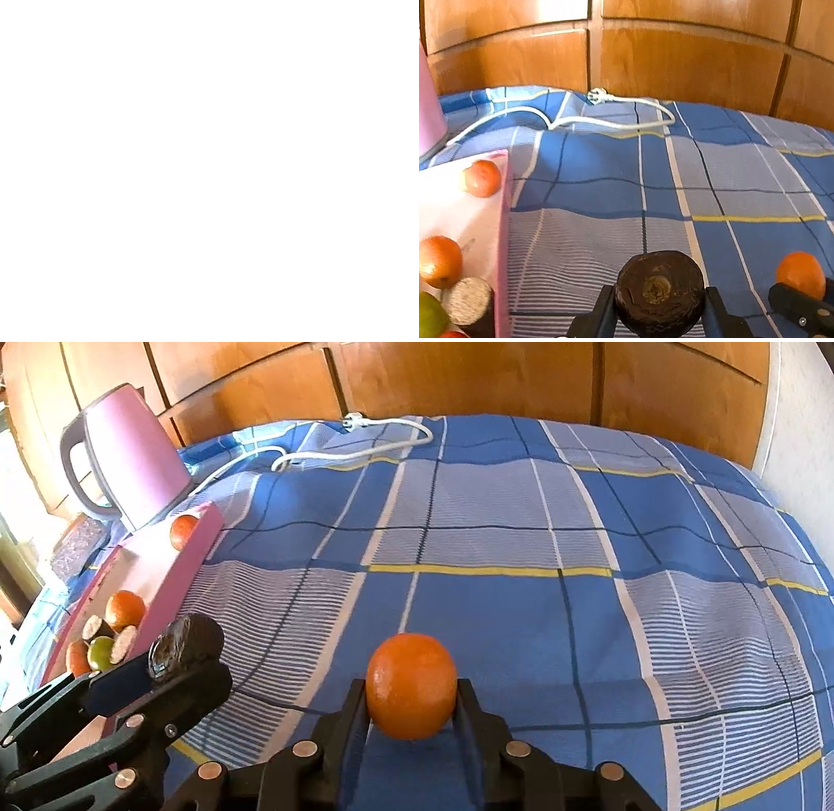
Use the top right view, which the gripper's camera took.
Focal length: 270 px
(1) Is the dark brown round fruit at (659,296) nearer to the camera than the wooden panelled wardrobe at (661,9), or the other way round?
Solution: dark brown round fruit
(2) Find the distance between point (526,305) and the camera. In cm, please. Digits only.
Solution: 15.3
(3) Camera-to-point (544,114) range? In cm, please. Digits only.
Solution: 44.0
